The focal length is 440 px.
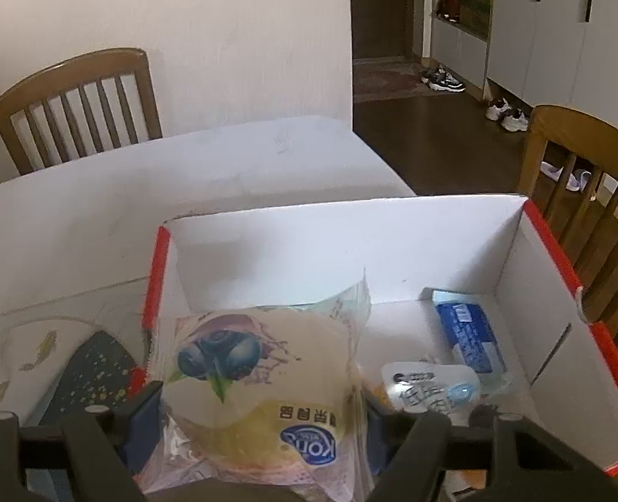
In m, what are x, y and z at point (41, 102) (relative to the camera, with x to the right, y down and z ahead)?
(-0.719, -0.429, 0.991)

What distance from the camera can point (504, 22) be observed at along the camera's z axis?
201.6 centimetres

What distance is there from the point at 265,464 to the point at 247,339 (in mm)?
38

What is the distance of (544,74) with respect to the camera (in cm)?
188.6

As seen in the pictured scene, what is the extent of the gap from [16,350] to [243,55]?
1.080 metres

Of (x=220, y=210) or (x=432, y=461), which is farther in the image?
(x=220, y=210)

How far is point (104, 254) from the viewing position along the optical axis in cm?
44.0

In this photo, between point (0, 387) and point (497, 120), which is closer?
point (0, 387)

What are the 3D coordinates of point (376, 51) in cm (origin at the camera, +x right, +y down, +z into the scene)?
(51.9, -145.1, 293.5)

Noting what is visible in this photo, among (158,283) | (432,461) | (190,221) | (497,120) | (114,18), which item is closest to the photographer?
(432,461)

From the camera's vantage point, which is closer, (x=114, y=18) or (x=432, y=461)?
(x=432, y=461)

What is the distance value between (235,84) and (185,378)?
4.096 ft

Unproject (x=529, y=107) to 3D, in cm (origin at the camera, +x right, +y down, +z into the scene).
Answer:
(125.2, -82.1, 214.6)

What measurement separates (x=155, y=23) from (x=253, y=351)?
3.921 ft

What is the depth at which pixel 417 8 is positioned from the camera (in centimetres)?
268.5

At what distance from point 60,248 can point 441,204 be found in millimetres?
411

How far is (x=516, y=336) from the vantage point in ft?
1.107

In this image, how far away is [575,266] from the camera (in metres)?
0.742

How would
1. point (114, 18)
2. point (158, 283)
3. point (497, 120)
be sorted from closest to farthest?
point (158, 283), point (114, 18), point (497, 120)

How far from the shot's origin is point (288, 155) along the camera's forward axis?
567mm

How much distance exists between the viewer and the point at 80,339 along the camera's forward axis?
35.7cm

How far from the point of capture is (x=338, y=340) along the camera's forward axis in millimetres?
133

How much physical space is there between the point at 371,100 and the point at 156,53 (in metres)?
1.653
